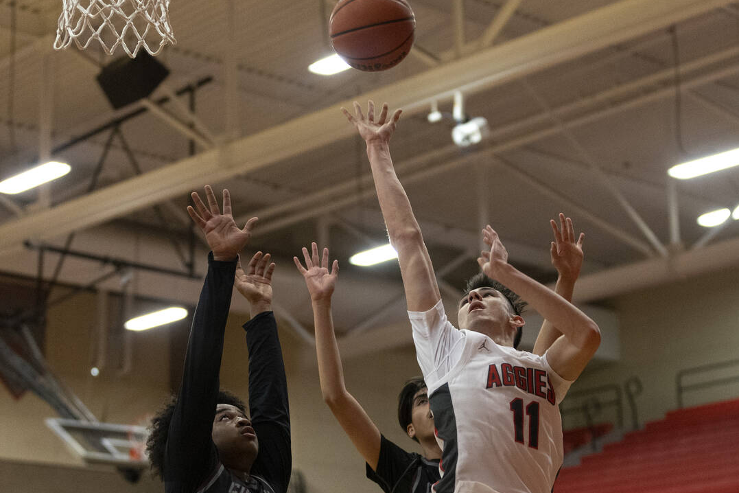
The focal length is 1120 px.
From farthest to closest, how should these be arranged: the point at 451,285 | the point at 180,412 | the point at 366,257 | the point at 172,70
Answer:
1. the point at 451,285
2. the point at 366,257
3. the point at 172,70
4. the point at 180,412

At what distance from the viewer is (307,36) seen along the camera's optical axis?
36.9ft

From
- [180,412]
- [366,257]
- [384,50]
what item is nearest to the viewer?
[180,412]

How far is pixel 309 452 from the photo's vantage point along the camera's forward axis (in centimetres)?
1673

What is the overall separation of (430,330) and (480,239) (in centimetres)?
1248

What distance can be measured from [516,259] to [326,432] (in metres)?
4.00

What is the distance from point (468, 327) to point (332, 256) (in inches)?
523

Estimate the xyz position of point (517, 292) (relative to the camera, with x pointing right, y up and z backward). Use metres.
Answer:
(0.45, -0.14, -3.38)

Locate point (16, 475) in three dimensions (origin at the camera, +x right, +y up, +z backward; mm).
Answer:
(-4720, -3062, -14876)

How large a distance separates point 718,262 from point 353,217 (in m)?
5.39

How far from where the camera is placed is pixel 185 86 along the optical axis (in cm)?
1210

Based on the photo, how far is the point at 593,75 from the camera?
12.6m

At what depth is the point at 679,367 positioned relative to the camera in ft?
58.9

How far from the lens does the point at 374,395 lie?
1770 centimetres

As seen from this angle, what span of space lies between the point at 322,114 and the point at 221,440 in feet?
20.4

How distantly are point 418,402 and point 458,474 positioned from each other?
1.30m

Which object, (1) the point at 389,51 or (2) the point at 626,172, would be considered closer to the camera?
(1) the point at 389,51

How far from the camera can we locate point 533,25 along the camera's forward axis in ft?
37.4

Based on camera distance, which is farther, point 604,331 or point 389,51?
point 604,331

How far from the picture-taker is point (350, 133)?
948 cm

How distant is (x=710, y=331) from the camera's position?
58.3ft

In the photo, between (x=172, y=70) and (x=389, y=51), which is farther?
(x=172, y=70)

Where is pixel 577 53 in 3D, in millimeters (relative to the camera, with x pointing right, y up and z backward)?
(1535, 1421, -8280)
